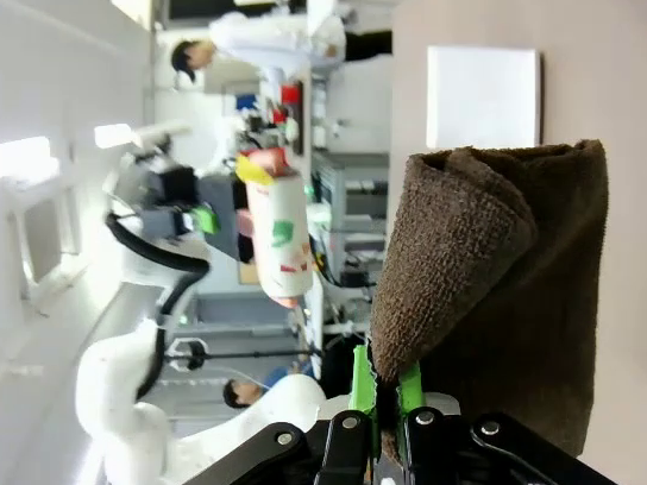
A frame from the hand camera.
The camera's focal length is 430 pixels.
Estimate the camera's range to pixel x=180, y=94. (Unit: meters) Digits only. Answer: 5.36
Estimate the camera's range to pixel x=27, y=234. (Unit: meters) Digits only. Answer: 2.32
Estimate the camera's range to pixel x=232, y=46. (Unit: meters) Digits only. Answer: 2.03
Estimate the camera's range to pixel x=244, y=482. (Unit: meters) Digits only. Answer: 0.08
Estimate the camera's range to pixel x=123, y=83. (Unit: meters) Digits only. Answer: 4.25
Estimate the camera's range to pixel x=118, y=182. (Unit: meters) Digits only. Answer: 0.50
